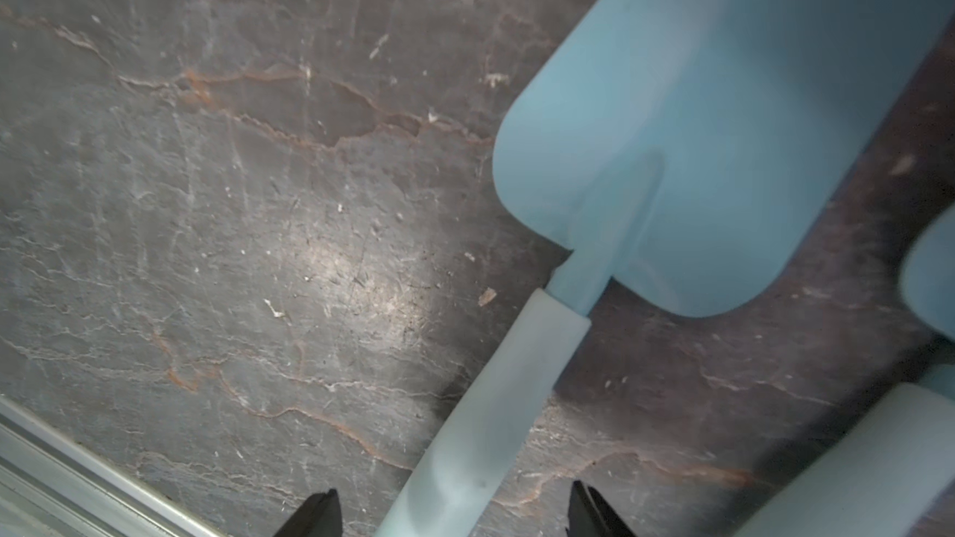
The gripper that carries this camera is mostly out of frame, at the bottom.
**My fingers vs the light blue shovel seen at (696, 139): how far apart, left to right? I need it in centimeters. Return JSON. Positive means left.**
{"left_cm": -6.1}

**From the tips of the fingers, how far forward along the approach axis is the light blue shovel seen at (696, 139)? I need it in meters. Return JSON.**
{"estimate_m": 0.037}

